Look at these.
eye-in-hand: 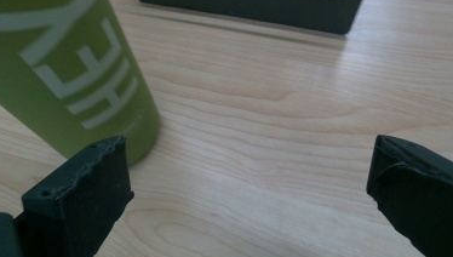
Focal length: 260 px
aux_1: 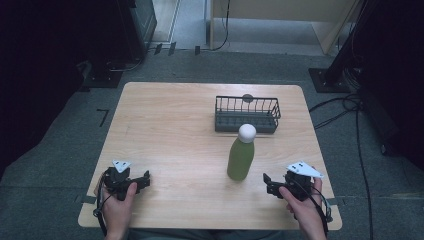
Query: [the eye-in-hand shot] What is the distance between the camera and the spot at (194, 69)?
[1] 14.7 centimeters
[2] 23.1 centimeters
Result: [2] 23.1 centimeters
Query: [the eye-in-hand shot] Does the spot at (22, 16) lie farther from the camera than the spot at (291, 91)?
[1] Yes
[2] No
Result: [2] No
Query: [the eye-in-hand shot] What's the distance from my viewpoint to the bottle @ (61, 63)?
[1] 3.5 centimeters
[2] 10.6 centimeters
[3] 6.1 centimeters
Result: [2] 10.6 centimeters
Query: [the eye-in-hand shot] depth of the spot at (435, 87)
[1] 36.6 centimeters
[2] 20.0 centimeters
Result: [2] 20.0 centimeters
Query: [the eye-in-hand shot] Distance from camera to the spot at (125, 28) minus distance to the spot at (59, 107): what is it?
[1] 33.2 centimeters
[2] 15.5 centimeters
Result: [2] 15.5 centimeters
